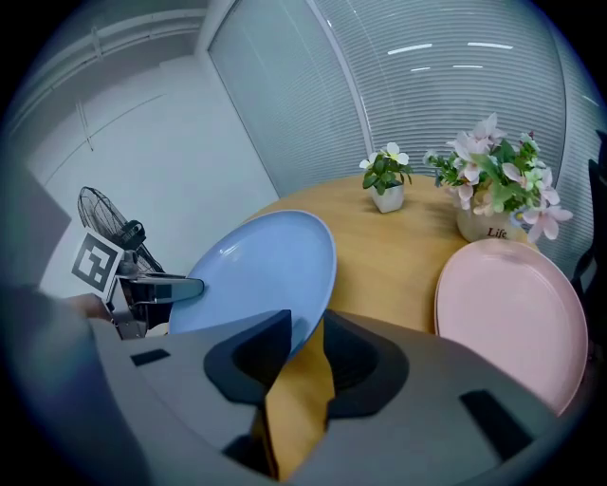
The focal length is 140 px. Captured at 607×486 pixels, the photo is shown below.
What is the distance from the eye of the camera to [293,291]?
0.491ft

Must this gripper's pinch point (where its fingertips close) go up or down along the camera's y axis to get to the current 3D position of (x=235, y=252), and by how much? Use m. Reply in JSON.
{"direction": "up", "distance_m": 0.035}

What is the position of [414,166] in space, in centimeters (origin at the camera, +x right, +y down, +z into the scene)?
(58.3, -40.6, 61.1)

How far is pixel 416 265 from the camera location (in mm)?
198

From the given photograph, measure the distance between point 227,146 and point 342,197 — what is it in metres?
1.32

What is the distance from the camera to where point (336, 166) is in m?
0.92

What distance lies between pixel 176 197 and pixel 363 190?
56.92 inches

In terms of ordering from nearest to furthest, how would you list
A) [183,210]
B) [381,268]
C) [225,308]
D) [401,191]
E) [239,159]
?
[225,308]
[381,268]
[401,191]
[183,210]
[239,159]

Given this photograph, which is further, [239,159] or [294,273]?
[239,159]

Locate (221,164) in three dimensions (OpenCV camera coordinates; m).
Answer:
(-0.796, -0.723, 1.131)

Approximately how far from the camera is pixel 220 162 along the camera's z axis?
1121 millimetres

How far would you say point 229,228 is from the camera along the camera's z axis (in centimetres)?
133.3

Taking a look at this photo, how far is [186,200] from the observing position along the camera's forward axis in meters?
1.03

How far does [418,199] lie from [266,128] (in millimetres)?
1267

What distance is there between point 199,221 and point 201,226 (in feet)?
0.16

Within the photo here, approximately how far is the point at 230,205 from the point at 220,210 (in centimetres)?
11.1

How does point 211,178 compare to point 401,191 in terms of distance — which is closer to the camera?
point 401,191

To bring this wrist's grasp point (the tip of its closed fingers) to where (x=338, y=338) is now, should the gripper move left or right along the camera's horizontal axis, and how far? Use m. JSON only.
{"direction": "right", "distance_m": 0.027}

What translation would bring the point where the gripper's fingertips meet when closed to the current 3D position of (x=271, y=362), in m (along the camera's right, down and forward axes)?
(-0.016, 0.027, -0.029)

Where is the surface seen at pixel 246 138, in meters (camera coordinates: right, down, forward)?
(-0.600, -1.032, 1.180)

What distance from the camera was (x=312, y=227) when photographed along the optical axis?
0.18 meters

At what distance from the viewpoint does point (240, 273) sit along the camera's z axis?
20.5cm

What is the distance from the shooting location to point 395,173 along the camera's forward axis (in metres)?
0.25

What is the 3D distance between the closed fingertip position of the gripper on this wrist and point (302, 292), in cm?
3.7

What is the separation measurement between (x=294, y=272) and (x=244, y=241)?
0.440 feet

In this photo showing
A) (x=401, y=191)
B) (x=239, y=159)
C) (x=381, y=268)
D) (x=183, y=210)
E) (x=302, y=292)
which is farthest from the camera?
(x=239, y=159)

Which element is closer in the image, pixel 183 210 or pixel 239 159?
pixel 183 210
